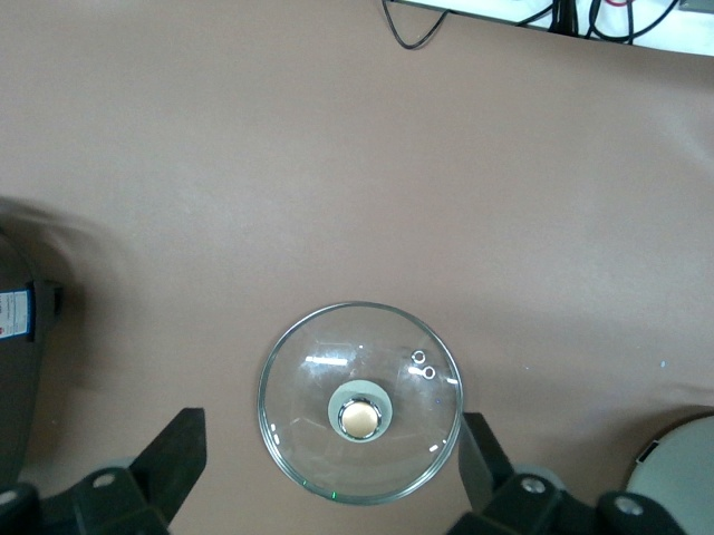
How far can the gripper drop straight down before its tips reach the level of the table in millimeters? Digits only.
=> 348
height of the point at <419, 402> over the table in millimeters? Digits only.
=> 0
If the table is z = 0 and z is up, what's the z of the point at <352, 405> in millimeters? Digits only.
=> 60
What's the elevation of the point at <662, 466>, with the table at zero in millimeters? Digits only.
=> 51
